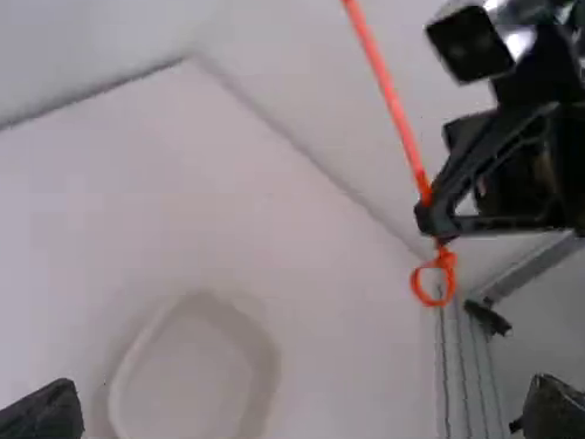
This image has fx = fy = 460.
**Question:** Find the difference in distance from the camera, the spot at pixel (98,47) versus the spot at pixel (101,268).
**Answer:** 13.4 cm, approximately.

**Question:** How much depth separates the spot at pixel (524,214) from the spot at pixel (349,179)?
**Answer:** 73.9 cm.

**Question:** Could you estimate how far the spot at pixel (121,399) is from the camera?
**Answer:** Looks like 35.0 cm.

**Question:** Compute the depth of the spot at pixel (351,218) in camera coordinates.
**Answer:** 91.3 cm.

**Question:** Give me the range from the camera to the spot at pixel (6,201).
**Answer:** Roughly 44.3 cm from the viewpoint.

